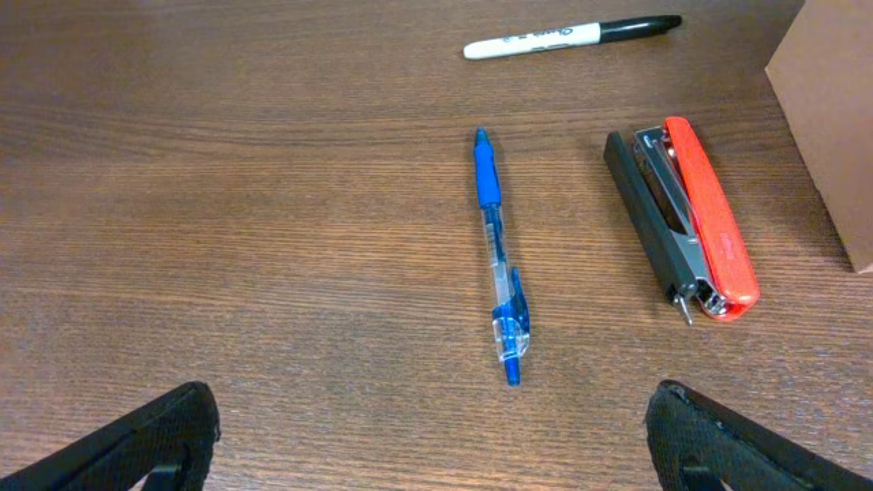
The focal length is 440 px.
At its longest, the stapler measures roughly 0.101 meters.
